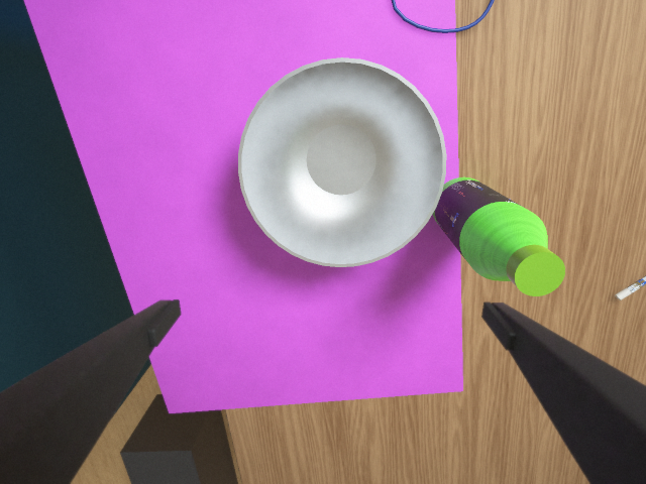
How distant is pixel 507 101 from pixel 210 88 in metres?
0.282

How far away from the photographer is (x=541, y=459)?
50.7 centimetres

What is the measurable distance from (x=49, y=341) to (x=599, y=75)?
0.829 meters

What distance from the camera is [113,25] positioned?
35.1 centimetres

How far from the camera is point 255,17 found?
34.3 centimetres

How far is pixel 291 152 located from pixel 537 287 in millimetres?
243

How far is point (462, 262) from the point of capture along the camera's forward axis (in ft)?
1.367

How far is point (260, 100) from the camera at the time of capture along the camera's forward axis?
301 mm

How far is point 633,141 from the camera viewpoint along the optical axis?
14.39 inches

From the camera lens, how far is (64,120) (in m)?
0.706

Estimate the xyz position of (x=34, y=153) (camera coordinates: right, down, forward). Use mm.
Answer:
(-479, -147, 635)

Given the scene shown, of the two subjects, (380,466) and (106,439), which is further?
(106,439)

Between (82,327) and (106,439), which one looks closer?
(82,327)

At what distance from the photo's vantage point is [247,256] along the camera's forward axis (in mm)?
425

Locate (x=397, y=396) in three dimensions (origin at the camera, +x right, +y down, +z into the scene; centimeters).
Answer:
(9.4, 19.6, 48.3)

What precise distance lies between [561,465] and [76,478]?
2.291 metres

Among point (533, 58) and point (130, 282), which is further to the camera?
point (130, 282)
